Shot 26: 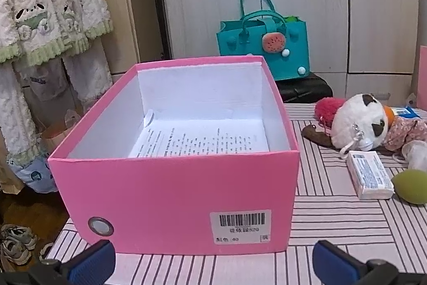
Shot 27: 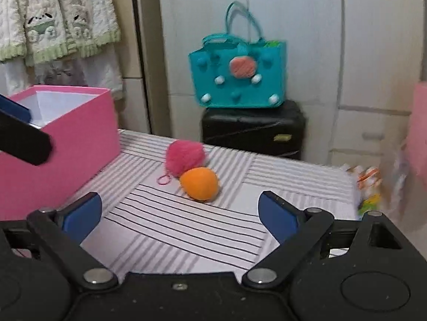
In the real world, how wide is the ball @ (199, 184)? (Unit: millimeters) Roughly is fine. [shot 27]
45 mm

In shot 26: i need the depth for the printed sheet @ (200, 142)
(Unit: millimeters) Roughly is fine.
456 mm

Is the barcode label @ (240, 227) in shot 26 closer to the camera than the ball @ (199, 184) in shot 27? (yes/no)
yes

